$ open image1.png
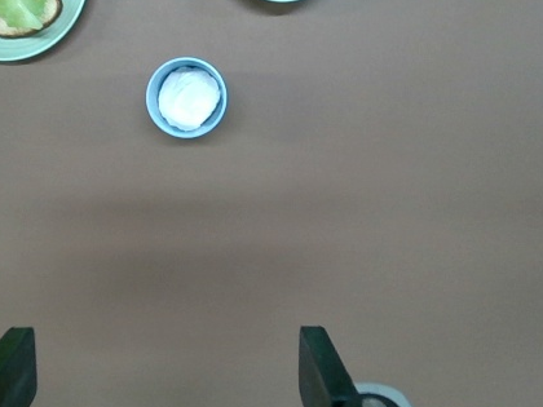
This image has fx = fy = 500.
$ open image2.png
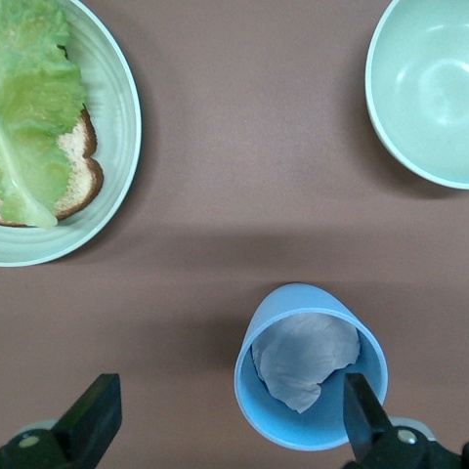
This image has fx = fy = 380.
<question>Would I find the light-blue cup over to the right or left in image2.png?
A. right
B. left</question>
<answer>A</answer>
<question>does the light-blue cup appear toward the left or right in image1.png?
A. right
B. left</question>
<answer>B</answer>
